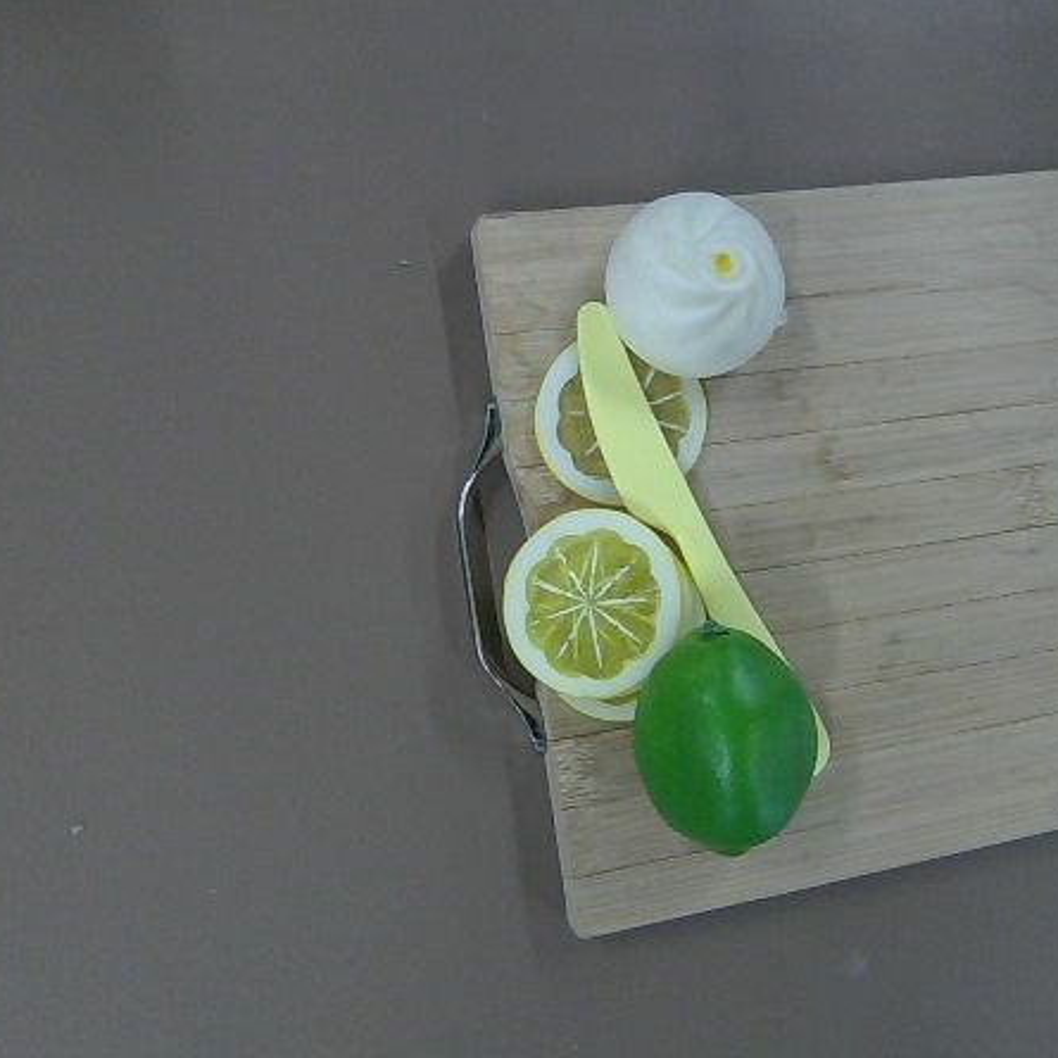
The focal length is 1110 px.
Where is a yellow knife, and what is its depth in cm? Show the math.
Position in the image: (650, 481)
Endpoints: (629, 507), (684, 479)
Size in the image = √((684 - 629)² + (507 - 479)²) = 62 px
True size ≈ 2.1 cm
Distance = focal length × true size / size in the image = 1110 × 2.1 / 62 = 37.6 cm
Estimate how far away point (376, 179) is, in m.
0.376
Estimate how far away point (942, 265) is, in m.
0.403
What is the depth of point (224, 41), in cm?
36.9
